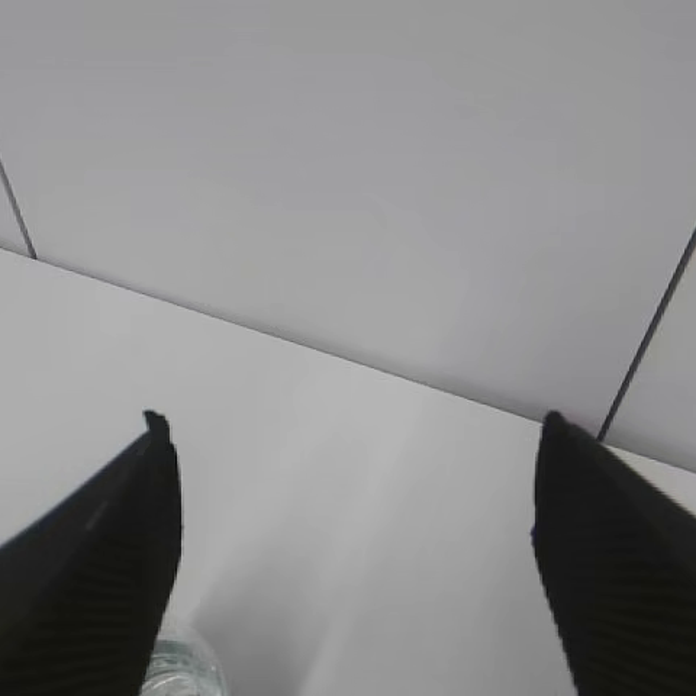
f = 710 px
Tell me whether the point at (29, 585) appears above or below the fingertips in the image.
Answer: below
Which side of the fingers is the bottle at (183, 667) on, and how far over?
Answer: 6 centimetres left
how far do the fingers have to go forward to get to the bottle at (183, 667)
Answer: 7 centimetres
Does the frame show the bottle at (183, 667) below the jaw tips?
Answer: yes
